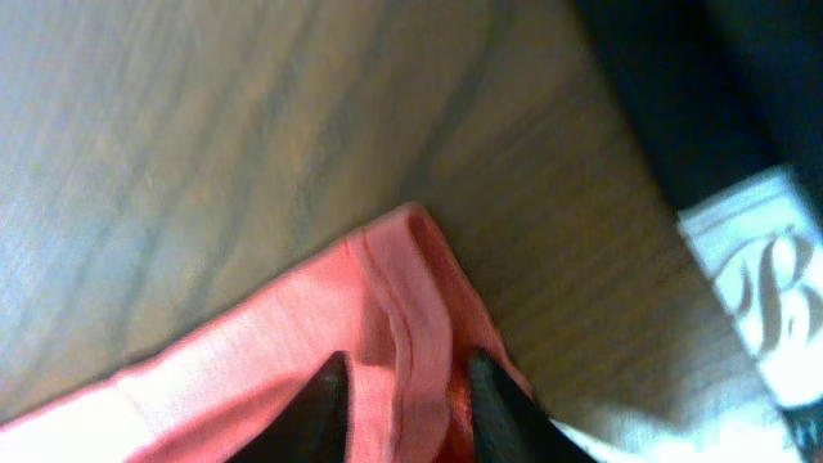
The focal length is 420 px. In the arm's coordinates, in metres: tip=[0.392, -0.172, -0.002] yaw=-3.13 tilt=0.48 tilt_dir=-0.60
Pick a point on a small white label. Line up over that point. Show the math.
Small white label: pixel (750, 230)
Where the gripper would land: (412, 376)
Error right in the image ≈ 0.061 m
Error up in the image ≈ 0.038 m
Image right, in the arm's axes = (cos(yaw), sin(yaw)) = (cos(-3.13), sin(-3.13)) = (-1.000, -0.012)
Image up, in the arm's axes = (-sin(yaw), cos(yaw)) = (0.012, -1.000)
Move = error right × image right + error up × image up = 0.061 × (-1.000, -0.012) + 0.038 × (0.012, -1.000) = (-0.061, -0.039) m
New position = tip + move = (0.392, -0.172) + (-0.061, -0.039) = (0.331, -0.211) m
Length of the move = √((-0.061)² + (-0.039)²) = 0.072 m
Lined up already (within 0.02 m)? 0.072 ≥ 0.02, so no
